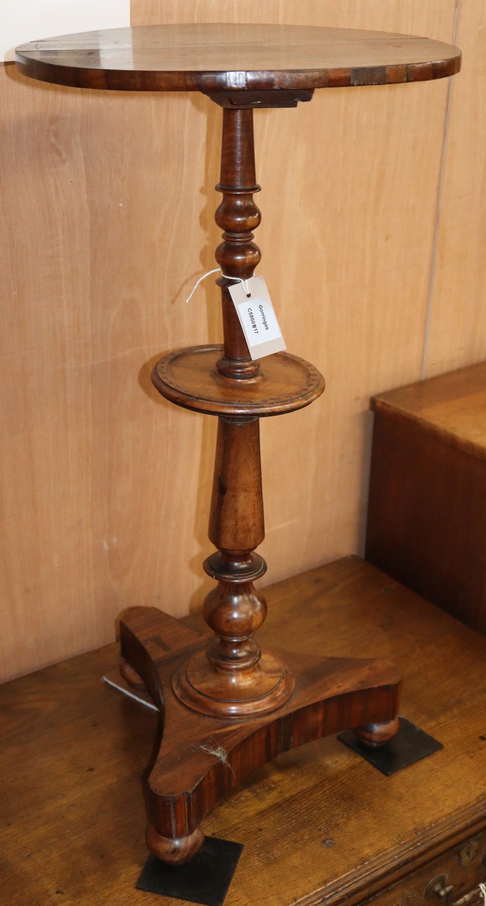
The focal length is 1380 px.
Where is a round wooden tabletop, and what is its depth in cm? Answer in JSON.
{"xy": [233, 59], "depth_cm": 124.0}
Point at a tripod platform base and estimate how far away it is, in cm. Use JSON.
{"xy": [239, 740], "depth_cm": 148.8}
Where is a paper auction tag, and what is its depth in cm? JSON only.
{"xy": [256, 317], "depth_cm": 138.8}
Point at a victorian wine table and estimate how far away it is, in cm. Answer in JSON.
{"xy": [232, 386], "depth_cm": 140.2}
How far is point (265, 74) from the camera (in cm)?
117.6
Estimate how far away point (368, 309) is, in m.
1.882
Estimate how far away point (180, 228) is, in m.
1.641
